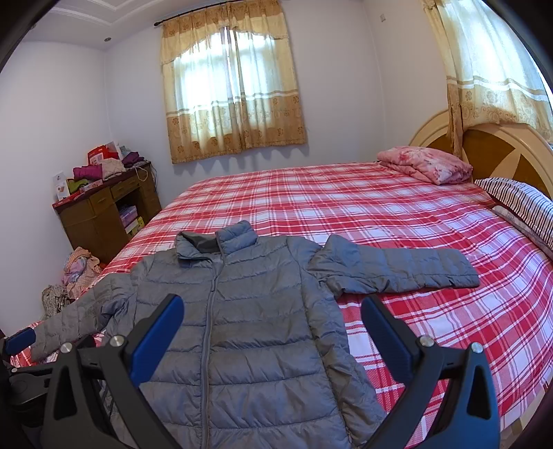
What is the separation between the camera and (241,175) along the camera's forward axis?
1337 mm

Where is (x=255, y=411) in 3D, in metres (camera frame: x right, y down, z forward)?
(-0.018, 0.208, 0.191)

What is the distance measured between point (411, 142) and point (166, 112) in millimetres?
2315

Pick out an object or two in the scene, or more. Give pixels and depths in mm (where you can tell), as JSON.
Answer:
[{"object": "red plaid bed", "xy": [346, 207], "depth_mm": 685}, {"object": "headboard", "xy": [484, 144]}, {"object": "grey quilted puffer jacket", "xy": [241, 327], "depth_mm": 298}, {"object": "wooden desk", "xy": [100, 213], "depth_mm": 1264}, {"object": "pink folded quilt", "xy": [425, 168], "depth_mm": 853}]

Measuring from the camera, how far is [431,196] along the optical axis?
700mm

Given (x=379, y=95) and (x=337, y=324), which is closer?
(x=337, y=324)

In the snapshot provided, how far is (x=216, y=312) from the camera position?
0.335 m

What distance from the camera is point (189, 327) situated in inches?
12.10

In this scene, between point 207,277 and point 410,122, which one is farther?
point 410,122

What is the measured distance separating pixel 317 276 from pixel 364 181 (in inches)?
29.37

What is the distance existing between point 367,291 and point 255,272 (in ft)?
0.730

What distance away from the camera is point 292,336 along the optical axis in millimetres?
273

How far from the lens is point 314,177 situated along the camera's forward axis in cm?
107.6

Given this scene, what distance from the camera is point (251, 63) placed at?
153.4 centimetres

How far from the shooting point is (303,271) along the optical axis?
0.398 m

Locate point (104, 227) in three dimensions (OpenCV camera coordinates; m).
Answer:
(-1.312, -0.080, 1.308)

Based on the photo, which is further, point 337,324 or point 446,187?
point 446,187

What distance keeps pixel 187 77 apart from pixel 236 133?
2.794ft
